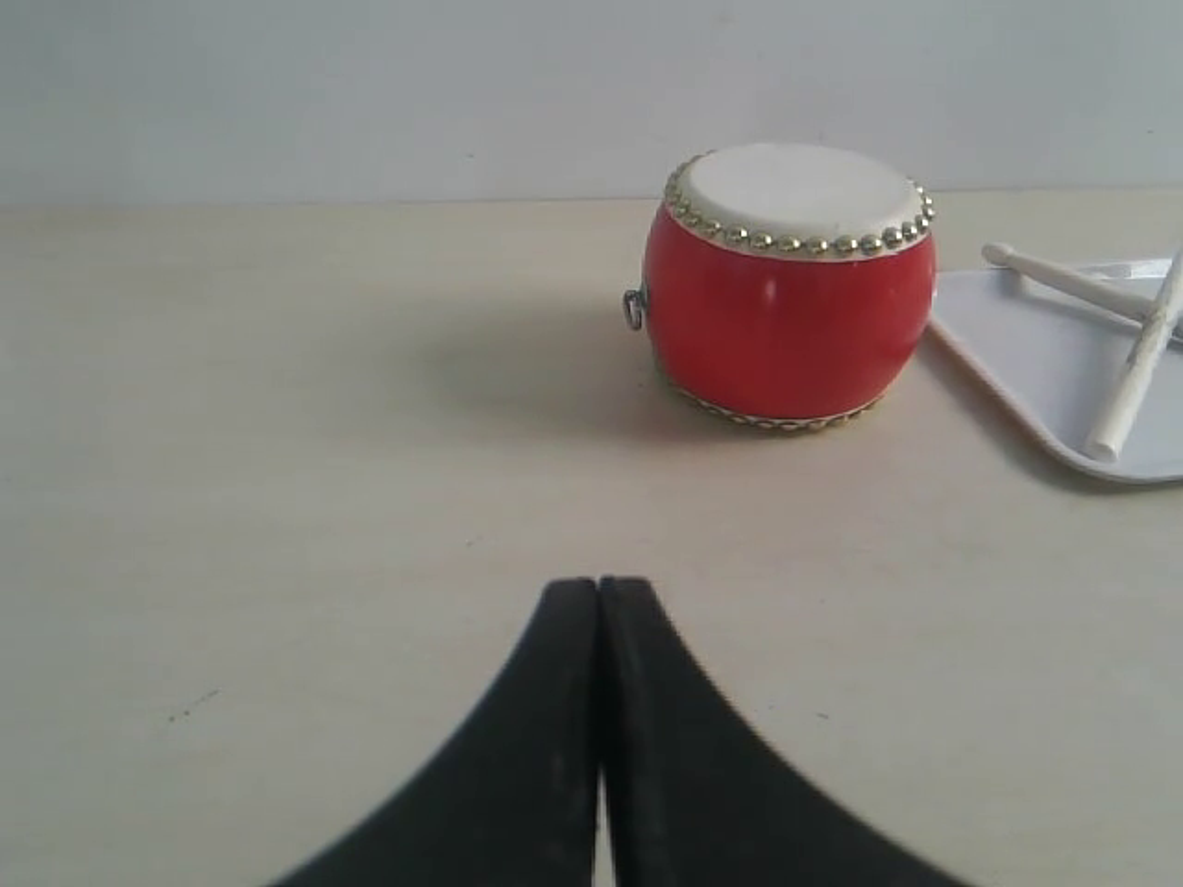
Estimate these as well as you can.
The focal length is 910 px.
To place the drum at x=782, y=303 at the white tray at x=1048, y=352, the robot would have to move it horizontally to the right in the image.
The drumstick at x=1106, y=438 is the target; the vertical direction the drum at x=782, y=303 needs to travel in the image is down.
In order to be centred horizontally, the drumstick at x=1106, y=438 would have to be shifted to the left.
